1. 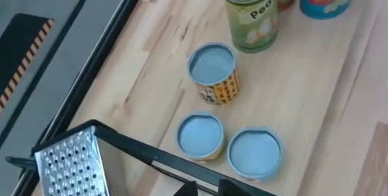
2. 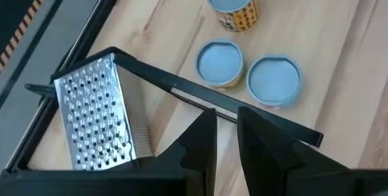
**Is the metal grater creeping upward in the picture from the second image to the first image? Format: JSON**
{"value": "no"}

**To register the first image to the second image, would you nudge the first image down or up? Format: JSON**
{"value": "up"}

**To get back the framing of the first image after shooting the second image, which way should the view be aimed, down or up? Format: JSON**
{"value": "up"}

